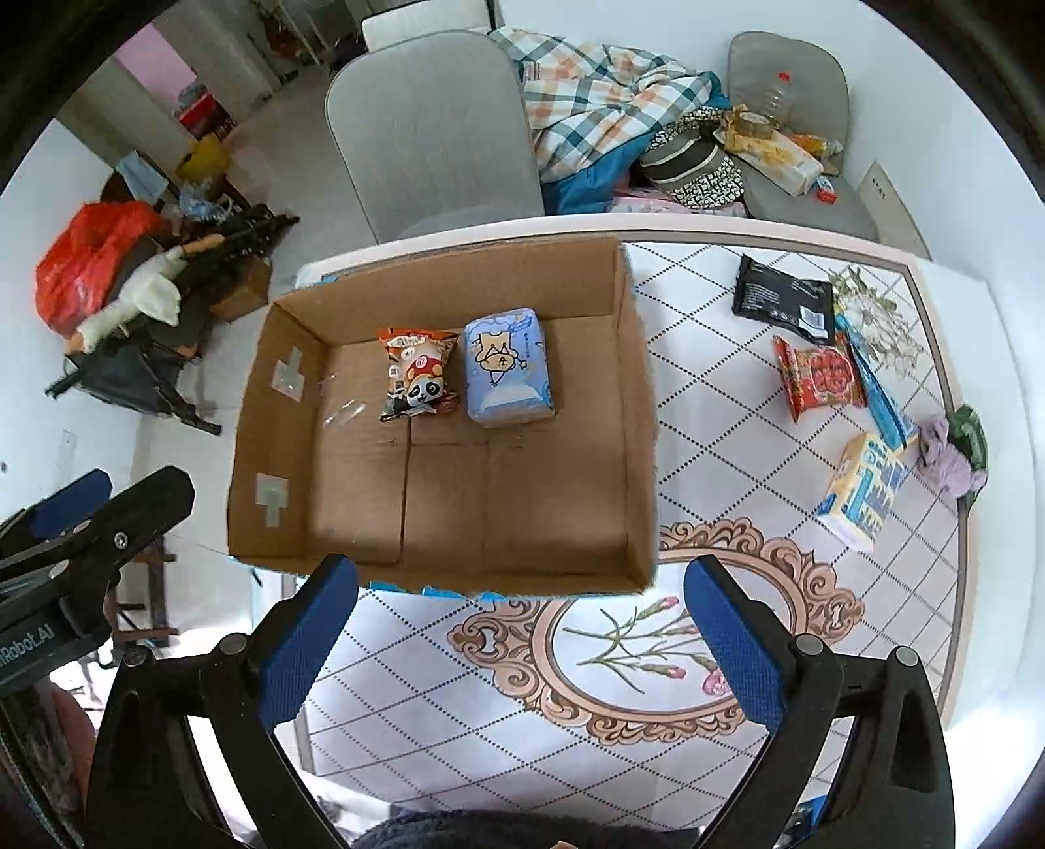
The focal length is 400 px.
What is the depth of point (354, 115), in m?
0.53
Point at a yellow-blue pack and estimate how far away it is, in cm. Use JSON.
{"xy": [863, 487], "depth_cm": 25.1}
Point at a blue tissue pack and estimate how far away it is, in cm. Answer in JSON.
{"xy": [508, 366], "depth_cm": 33.6}
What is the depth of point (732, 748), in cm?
26.0
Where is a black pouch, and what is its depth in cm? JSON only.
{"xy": [784, 298], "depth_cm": 32.7}
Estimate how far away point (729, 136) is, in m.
0.68
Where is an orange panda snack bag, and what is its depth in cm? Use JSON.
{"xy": [418, 381], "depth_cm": 34.2}
